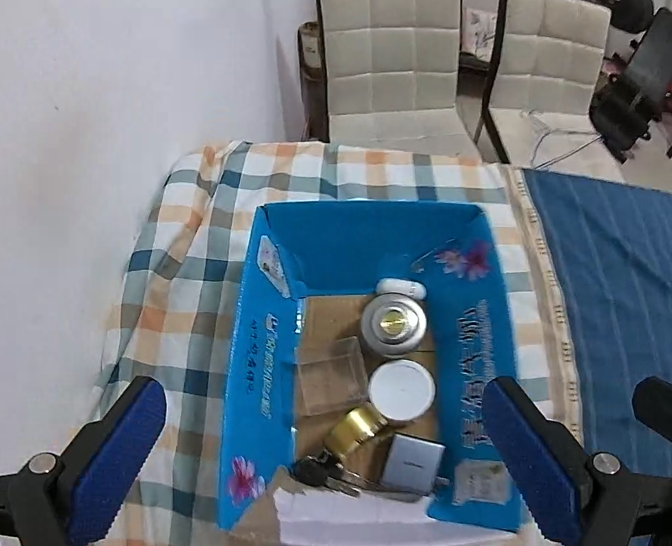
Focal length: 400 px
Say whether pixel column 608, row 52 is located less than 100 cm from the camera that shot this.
No.
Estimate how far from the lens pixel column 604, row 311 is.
44.9 cm.
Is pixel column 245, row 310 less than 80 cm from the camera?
Yes.
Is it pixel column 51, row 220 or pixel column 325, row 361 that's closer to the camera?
Pixel column 51, row 220.
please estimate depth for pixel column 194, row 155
53.7 cm.
